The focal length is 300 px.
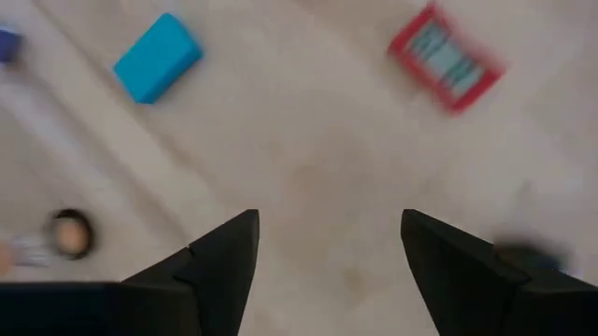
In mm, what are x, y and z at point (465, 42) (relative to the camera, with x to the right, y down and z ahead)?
(100, -77, 182)

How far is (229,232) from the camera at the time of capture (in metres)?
0.082

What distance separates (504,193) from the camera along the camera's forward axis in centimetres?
19.7

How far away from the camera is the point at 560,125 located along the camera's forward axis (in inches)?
7.34

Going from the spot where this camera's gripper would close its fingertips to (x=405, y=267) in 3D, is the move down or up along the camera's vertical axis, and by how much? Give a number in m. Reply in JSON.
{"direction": "down", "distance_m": 0.051}

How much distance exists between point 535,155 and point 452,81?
0.239 ft

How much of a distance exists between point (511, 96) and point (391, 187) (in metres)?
0.094

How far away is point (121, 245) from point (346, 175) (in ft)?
0.663

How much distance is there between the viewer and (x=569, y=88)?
0.602ft

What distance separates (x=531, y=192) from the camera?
0.194m

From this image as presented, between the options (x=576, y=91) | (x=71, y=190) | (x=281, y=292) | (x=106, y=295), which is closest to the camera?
(x=106, y=295)

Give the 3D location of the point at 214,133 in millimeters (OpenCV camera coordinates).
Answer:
(-66, -27, 231)

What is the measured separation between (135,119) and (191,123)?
0.161 feet

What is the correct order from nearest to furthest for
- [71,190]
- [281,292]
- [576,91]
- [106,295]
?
[106,295] < [576,91] < [281,292] < [71,190]

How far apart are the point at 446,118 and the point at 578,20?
0.298 ft

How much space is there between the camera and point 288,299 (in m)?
0.235

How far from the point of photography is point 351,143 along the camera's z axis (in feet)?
0.697

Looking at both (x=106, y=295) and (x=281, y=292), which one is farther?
(x=281, y=292)

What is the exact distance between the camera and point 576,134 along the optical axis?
7.30 inches

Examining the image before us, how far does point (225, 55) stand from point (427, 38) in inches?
5.46

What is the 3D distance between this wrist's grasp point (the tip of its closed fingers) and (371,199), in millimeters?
112

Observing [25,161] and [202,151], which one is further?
[25,161]

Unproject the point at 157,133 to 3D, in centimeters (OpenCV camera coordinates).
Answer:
(-11.4, -2.8, 24.1)

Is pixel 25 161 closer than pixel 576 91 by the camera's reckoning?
No

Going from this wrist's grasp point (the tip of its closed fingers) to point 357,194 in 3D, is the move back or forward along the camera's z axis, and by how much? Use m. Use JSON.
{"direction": "forward", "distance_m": 0.107}

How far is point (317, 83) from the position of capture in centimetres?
21.3

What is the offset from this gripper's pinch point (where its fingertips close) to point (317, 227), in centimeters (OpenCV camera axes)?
(0.2, 2.4, 11.5)
